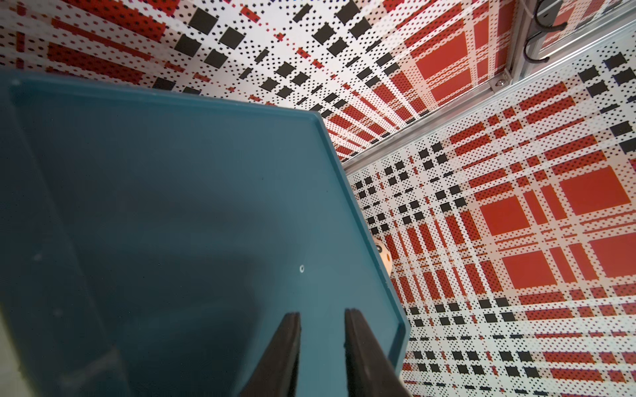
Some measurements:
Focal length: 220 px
- In this picture, how far from the camera is the spot at (159, 84) (inches)? A rough figure will do. Answer in a sentence.
- It's about 10 in away.
- I need to know which is nearer the camera, the spot at (493, 88) or the spot at (410, 75). Tell me briefly.
- Looks like the spot at (410, 75).
- How distant is the spot at (439, 355) from the spot at (410, 75) (inches)? A rough figure will do. Answer in a sentence.
- My estimate is 25 in.
